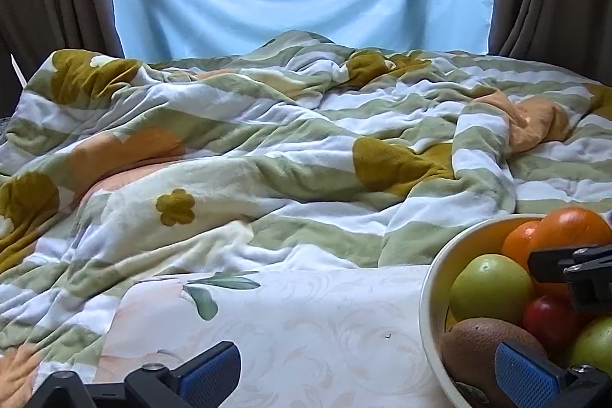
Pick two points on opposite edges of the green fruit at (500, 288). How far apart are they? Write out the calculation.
Actual span ~ 5.0 cm
Opposite edges: (452, 285), (532, 290)
Span in the image = sqrt((532 - 452)**2 + (290 - 285)**2) = 80 px
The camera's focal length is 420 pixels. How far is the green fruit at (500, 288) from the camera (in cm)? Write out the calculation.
Distance = focal length * actual span / span in the image = 420 * 5.0 / 80 = 26.2 cm
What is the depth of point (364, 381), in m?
0.252
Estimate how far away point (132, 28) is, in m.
1.124
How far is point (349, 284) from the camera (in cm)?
31.1
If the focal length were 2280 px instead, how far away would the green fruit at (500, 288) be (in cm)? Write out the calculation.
Distance = focal length * actual span / span in the image = 2280 * 5.0 / 80 = 142.5 cm
